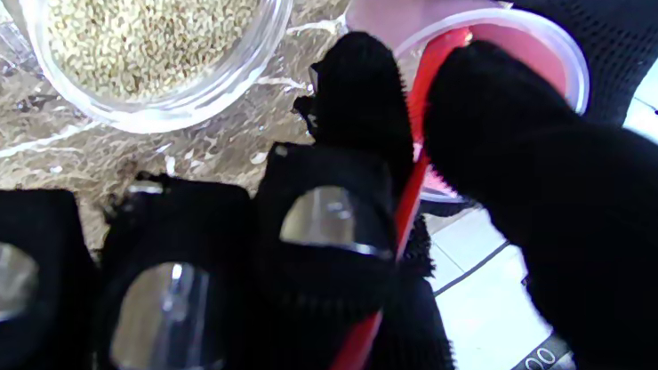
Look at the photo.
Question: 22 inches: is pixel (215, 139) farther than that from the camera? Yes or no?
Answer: No

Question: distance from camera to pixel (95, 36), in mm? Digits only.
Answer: 143

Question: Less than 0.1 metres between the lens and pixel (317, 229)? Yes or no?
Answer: Yes

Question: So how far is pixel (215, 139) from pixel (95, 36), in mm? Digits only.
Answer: 172

